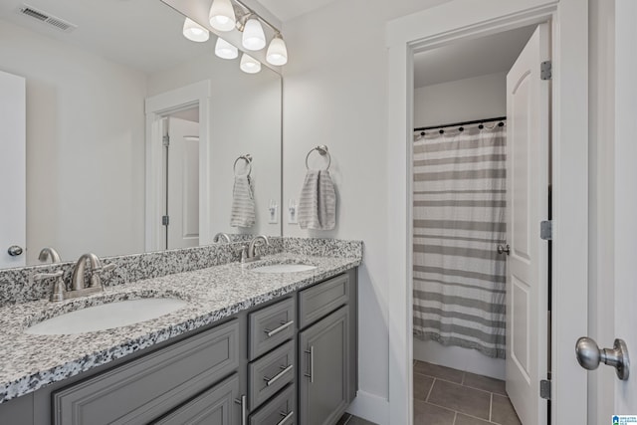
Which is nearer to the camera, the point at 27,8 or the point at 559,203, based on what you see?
the point at 27,8

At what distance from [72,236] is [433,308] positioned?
2.31 metres

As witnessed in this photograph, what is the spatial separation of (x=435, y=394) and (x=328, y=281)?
121cm

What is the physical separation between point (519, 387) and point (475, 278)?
2.44 ft

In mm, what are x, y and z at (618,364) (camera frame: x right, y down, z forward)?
(474, 240, 507)

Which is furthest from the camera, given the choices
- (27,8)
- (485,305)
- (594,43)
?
(485,305)

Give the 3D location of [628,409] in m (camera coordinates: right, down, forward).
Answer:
(0.46, 0.29, 0.48)

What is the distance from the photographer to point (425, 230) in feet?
8.33

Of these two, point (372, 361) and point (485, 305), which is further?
point (485, 305)

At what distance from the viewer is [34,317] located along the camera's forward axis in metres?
0.86

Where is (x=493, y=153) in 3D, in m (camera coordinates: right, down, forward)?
(1.25, -0.42, 2.29)

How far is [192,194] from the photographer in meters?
1.66

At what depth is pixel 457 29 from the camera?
1537 millimetres

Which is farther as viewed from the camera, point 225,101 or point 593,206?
point 225,101

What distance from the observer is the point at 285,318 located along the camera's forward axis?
121 cm

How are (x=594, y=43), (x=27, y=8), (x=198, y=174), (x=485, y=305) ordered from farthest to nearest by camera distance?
1. (x=485, y=305)
2. (x=198, y=174)
3. (x=594, y=43)
4. (x=27, y=8)

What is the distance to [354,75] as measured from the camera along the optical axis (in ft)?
6.01

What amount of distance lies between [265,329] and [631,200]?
39.3 inches

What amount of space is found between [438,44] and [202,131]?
1.30m

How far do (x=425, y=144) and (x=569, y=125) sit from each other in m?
1.28

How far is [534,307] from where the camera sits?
155cm

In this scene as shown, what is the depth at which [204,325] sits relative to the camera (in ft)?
2.92

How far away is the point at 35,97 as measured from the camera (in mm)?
1058
